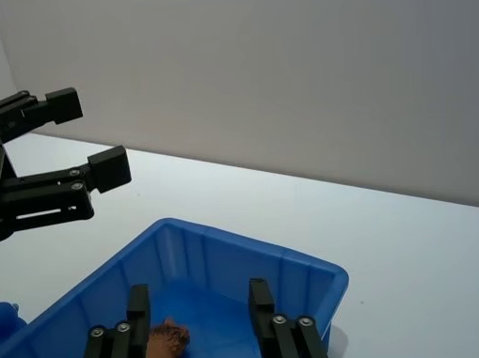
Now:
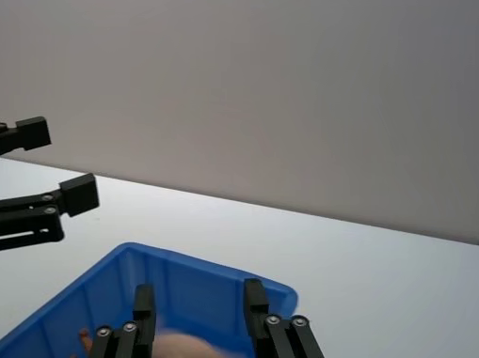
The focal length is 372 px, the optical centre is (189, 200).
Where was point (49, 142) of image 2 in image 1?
[80, 114]
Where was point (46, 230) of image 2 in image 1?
[74, 207]
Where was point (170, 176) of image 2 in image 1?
[210, 149]
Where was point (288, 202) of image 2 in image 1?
[336, 174]
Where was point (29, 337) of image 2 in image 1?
[68, 313]
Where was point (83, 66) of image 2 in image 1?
[118, 37]
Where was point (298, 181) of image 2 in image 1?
[348, 151]
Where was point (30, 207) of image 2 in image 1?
[58, 182]
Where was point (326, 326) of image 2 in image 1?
[378, 308]
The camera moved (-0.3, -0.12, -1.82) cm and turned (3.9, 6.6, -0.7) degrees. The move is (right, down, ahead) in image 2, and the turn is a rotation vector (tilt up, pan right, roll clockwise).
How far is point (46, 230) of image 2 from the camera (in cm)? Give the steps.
Match in image 1: (74, 207)
Lens distortion: small
Without the rotation = (74, 207) rotated by (-3.9, -6.6, 0.7) degrees = (24, 232)
Shift in x = 24 - 46 = -22 px
Pixels from centre = 24 - 189 = -165 px
Depth = (focal length · move right - pixels from centre · move ahead) / shift = (372 · (-0.3) - (-165) · (-1.82)) / (-22) = (-111.6 - 300.3) / (-22) = -411.9 / (-22) = 18.7 cm
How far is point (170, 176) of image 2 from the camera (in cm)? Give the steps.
Match in image 1: (210, 149)
Lens distortion: small
Without the rotation = (210, 149) rotated by (-3.9, -6.6, 0.7) degrees = (168, 175)
Shift in x = 168 - 170 = -2 px, too small to triangulate
Depth ≈ 63.9 cm
